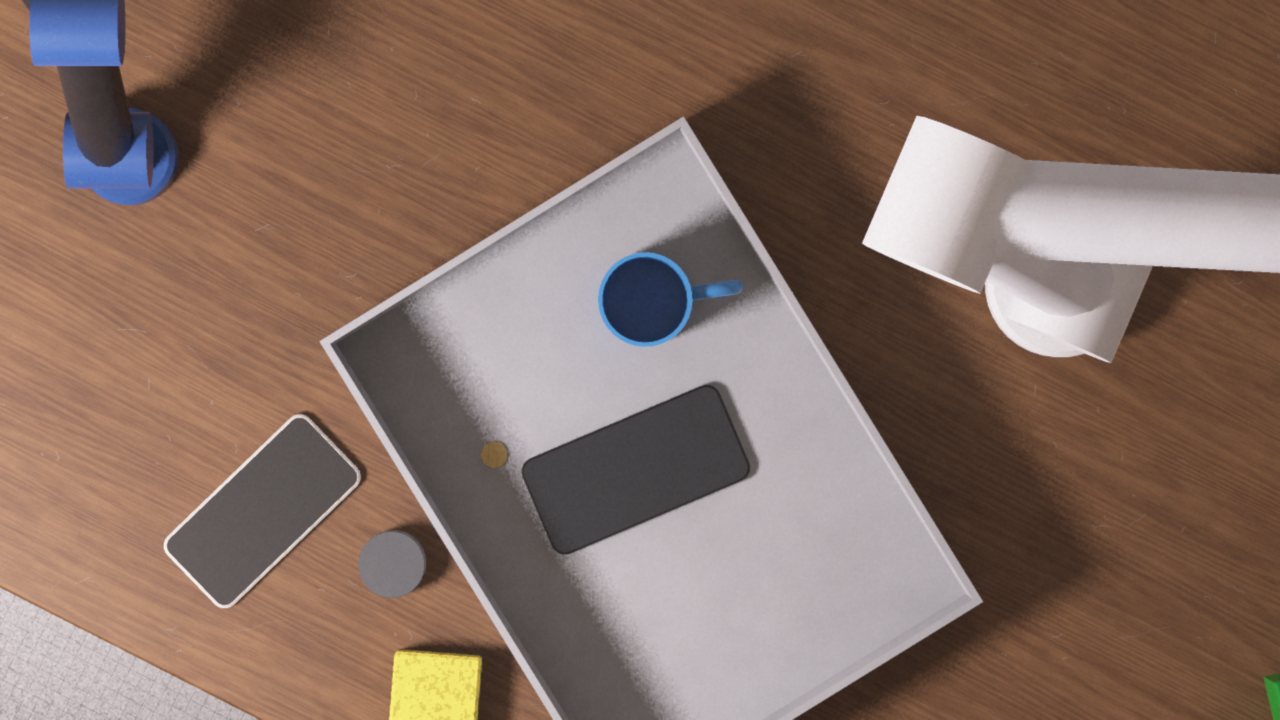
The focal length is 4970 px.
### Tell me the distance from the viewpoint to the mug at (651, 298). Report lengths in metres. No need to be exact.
3.6 m

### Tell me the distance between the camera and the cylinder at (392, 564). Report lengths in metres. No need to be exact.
3.5 m

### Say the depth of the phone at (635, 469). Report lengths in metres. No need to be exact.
3.6 m

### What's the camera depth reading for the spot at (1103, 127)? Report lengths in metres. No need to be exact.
3.6 m

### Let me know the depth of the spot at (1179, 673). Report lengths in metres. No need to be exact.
3.6 m

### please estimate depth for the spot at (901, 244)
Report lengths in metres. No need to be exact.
3.1 m

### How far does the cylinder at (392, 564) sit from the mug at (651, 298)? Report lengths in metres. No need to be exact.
0.3 m

